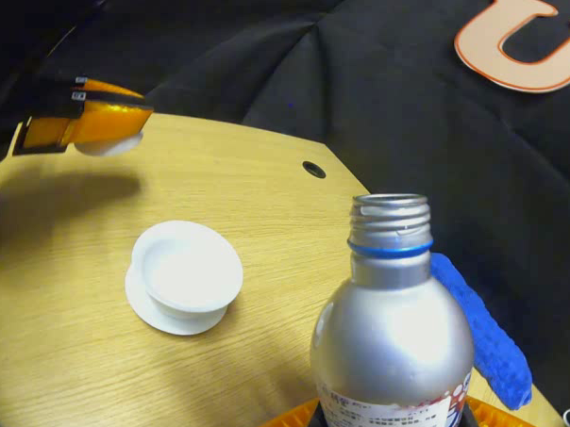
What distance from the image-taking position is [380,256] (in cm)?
7.8

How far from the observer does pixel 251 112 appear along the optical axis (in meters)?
0.734

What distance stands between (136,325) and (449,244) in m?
0.455

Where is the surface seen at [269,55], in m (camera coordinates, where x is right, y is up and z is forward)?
(-0.076, 0.430, 0.641)

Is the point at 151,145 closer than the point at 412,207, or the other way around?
the point at 412,207

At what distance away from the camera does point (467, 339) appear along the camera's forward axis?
0.242 ft

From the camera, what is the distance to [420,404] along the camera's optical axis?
0.064 meters

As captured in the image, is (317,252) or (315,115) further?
(315,115)

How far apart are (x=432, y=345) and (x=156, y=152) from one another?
43.7 centimetres

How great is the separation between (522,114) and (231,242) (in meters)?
0.426

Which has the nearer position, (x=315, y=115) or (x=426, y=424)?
(x=426, y=424)

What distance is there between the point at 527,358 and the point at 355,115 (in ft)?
1.946

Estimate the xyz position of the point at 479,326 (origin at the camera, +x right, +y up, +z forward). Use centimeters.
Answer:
(26.8, -17.8, 33.1)

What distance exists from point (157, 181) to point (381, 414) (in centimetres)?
36.6

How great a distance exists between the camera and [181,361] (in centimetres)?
19.8

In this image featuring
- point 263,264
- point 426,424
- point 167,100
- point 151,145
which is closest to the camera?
point 426,424

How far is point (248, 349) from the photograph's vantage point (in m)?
0.228

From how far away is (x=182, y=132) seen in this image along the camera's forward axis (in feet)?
1.578

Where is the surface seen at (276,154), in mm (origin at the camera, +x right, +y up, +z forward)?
(-21, 120, 539)

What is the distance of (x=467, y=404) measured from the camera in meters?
0.088

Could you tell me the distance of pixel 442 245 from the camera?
448 mm

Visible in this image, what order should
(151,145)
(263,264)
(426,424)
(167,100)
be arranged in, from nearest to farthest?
(426,424), (263,264), (151,145), (167,100)

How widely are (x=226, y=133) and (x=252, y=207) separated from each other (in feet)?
0.737
